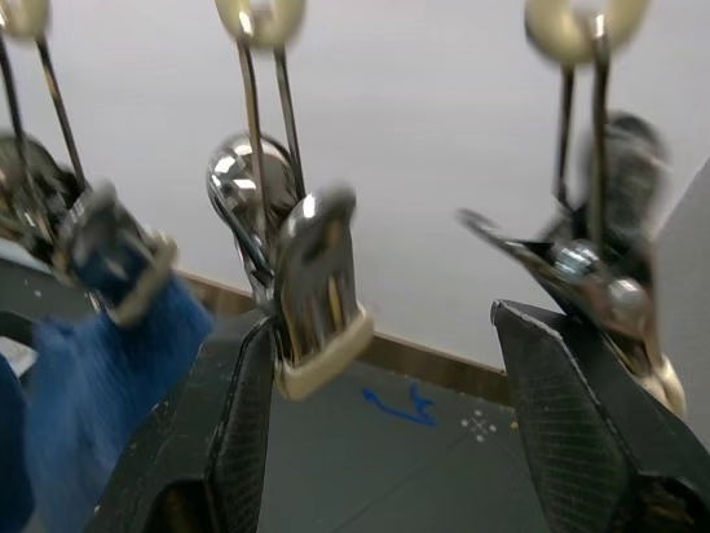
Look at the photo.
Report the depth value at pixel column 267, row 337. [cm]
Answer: 9.4 cm
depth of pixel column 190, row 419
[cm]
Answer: 6.8 cm
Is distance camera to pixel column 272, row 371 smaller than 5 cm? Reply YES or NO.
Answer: NO
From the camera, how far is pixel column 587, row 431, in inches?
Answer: 2.7 in
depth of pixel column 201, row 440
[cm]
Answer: 6.4 cm
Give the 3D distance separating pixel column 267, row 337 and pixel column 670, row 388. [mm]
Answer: 76 mm
